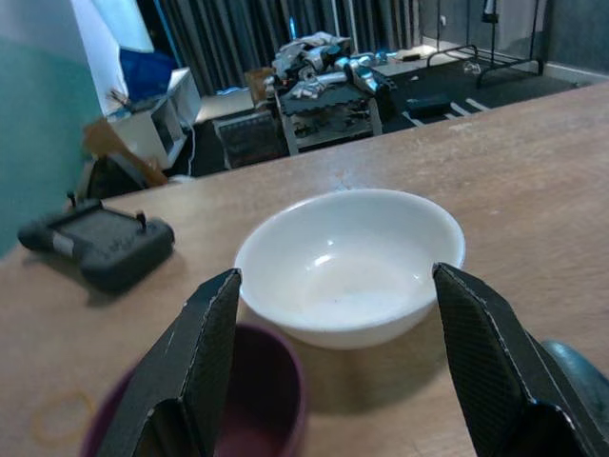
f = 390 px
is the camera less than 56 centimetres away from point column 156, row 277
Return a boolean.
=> true
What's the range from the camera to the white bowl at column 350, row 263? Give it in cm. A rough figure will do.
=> 29 centimetres
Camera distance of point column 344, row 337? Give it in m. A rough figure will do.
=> 0.21 metres
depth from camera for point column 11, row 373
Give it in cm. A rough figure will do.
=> 28 centimetres
